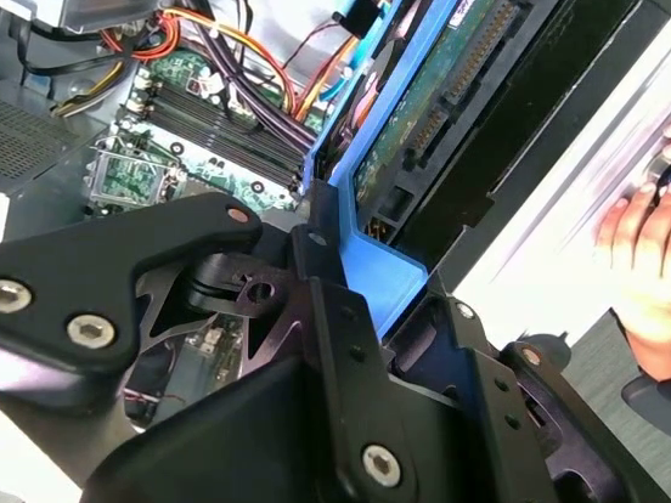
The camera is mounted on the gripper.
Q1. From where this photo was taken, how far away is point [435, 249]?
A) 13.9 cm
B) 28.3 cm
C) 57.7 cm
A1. A

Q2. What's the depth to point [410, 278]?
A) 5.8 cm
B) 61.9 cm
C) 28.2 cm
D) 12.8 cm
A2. D

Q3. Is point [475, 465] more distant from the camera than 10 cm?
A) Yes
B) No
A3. B

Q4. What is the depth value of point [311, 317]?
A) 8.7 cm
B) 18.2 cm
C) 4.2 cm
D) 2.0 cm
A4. A

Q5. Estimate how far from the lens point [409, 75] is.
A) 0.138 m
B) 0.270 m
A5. A

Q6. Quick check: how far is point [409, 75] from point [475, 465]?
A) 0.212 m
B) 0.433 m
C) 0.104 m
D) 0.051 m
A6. C

